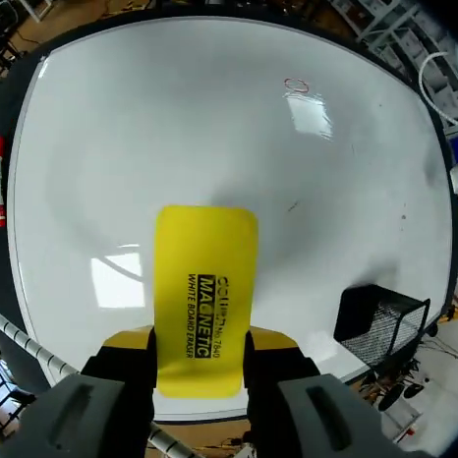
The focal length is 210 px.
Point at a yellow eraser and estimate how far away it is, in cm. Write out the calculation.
Pixel: (205, 245)
Edge pixels: (154, 302), (251, 302)
Size in pixels = 251 - 154 = 97 px
Actual size: about 4.7 cm
Depth = focal length * actual size / size in pixels = 210 * 4.7 / 97 = 10.2 cm
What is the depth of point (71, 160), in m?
0.183
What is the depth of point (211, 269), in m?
0.095
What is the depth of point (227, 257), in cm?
9.6
